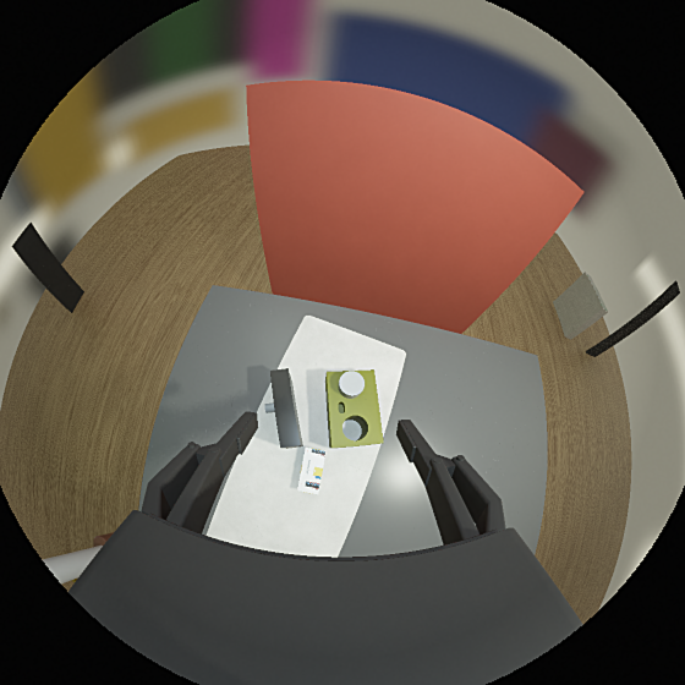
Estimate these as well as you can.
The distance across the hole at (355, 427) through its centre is 4 cm.
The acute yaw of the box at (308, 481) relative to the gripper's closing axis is 82 deg.
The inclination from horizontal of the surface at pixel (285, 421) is 0 deg.
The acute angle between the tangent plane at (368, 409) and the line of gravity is 90 deg.
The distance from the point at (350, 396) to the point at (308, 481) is 14 cm.
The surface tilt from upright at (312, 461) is 90 deg.
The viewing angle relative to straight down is 28 deg.
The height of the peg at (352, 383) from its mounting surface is 2 cm.
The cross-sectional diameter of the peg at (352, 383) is 4 cm.
